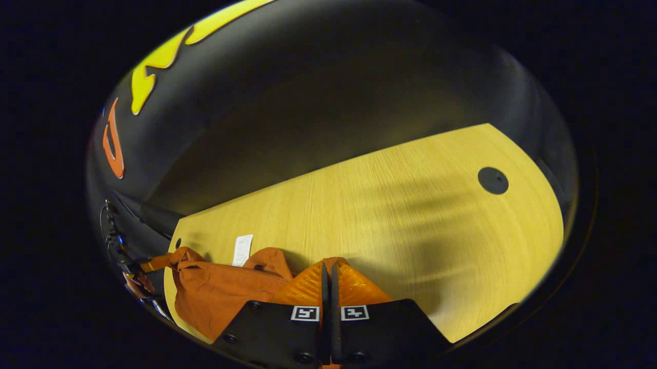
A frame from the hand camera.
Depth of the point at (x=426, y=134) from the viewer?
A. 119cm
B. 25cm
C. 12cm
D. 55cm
B
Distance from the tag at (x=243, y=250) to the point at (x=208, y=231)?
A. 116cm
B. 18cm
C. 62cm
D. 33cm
B
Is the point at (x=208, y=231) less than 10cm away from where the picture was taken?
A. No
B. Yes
A
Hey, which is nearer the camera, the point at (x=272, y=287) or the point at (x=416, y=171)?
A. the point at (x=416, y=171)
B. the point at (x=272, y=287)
B
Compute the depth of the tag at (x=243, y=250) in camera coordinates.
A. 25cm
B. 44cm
A
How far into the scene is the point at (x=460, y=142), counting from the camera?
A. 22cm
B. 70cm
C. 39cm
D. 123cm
A
